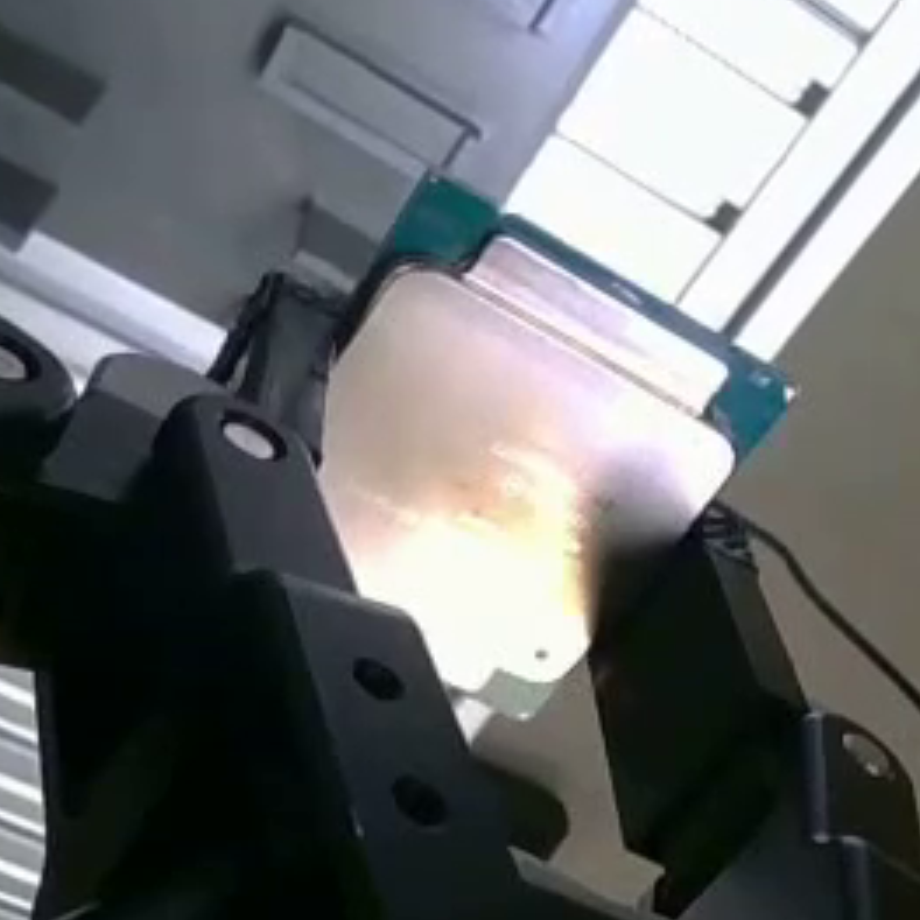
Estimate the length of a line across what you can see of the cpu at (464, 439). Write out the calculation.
Physical span ≈ 3.9 cm
Opposite edges: (331, 360), (647, 547)
Apparent span = √((647 - 331)² + (547 - 360)²) = 367 px
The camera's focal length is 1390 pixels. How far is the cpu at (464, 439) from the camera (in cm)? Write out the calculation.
Distance = focal length × physical span / apparent span = 1390 × 3.9 / 367 = 14.8 cm
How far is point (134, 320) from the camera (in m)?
0.40
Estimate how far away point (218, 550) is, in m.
0.09
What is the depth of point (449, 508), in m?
0.14
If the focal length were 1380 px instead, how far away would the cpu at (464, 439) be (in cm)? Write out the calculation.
Distance = focal length × physical span / apparent span = 1380 × 3.9 / 367 = 14.7 cm
